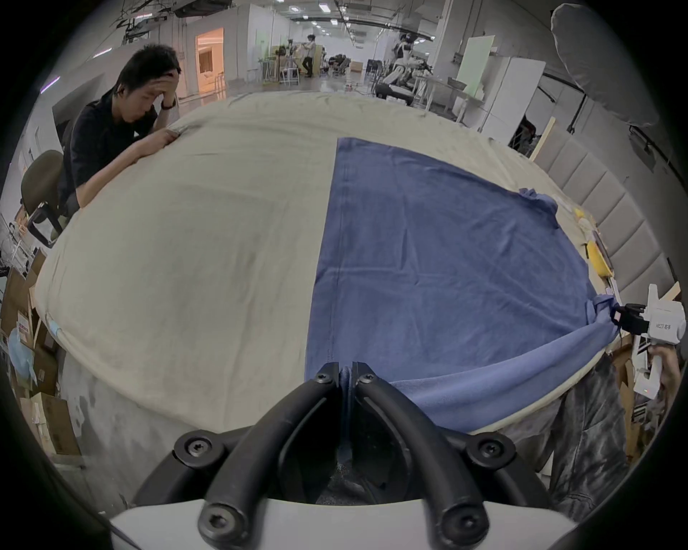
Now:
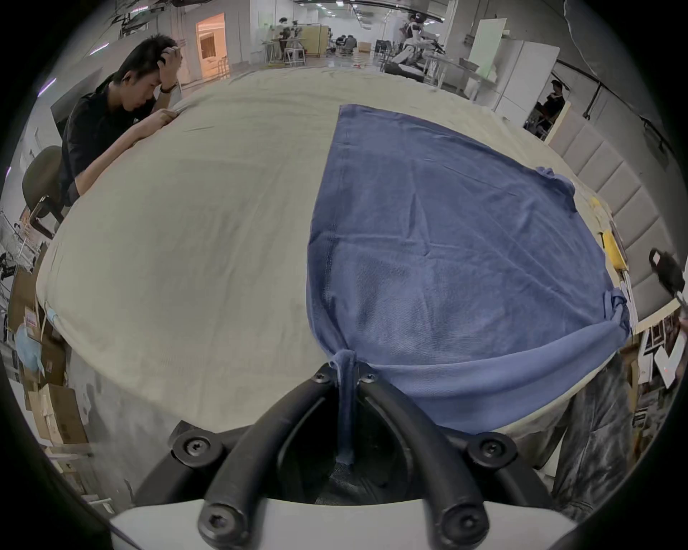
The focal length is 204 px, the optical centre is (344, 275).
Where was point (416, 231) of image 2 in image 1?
[407, 263]
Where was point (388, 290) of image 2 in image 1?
[386, 315]
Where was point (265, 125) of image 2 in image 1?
[269, 157]
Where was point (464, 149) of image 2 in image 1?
[450, 180]
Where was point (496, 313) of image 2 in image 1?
[479, 330]
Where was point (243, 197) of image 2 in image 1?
[255, 231]
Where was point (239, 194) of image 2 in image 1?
[252, 228]
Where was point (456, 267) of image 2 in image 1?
[443, 293]
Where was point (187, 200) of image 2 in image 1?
[200, 229]
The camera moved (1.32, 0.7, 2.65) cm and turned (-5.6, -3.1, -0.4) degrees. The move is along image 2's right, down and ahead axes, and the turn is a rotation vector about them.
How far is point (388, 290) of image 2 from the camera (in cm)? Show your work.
Same point in image 1: (386, 315)
Lens distortion: small
Corrected for the turn = (386, 315) rotated by (5.6, 3.1, 0.4) degrees = (397, 295)
Disparity in x = 397 - 388 = 9 px, too small to triangulate
Depth by eye: about 14.7 cm
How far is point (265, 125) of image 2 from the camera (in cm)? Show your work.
Same point in image 1: (269, 157)
Lens distortion: too large to triangulate
Depth by eye: about 23.0 cm
